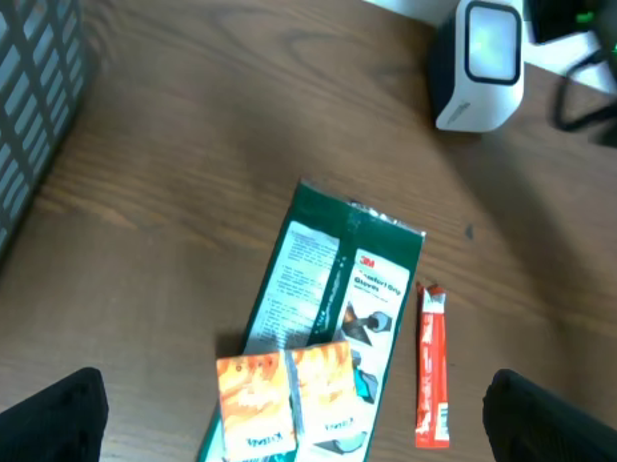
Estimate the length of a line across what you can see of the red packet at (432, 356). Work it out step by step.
True span ≈ 14.9 cm
Edges: (432, 286), (432, 448)
Apparent span = 448 − 286 = 162 px
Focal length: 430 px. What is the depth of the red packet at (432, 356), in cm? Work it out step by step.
Depth = focal length × true span / apparent span = 430 × 14.9 / 162 = 39.5 cm
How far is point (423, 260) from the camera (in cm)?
45.0
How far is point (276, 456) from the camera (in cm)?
34.8
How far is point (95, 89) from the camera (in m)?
0.412
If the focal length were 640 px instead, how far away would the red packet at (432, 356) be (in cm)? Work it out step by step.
Depth = focal length × true span / apparent span = 640 × 14.9 / 162 = 58.9 cm
